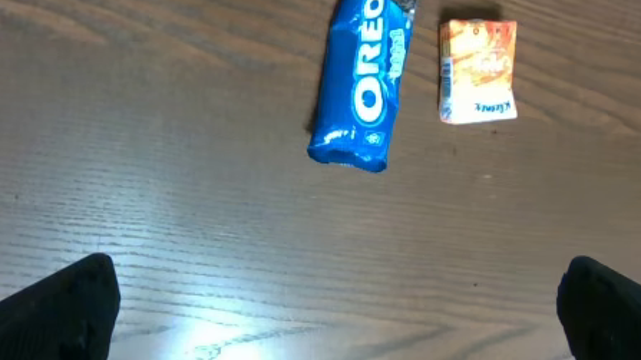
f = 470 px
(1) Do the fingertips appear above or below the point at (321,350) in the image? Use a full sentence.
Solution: In the image, the fingertips are above the point at (321,350).
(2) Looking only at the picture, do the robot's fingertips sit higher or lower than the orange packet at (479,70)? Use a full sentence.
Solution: The robot's fingertips are lower in the picture.
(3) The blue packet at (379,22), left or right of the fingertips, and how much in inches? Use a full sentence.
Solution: Taken left-right from the claw, the blue packet at (379,22) is located 1.1 inches to the right.
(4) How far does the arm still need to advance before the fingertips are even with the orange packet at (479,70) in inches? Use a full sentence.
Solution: Ignoring sideways offset, the orange packet at (479,70) is ahead of the fingertips along the approach axis by 9.6 inches.
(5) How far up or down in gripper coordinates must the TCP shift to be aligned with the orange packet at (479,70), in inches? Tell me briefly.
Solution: Move 1.7 inches down.
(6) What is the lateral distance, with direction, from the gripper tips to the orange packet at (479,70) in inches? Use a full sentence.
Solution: I need to move sideways to line up with the orange packet at (479,70), and the move is 4.0 inches to the right.
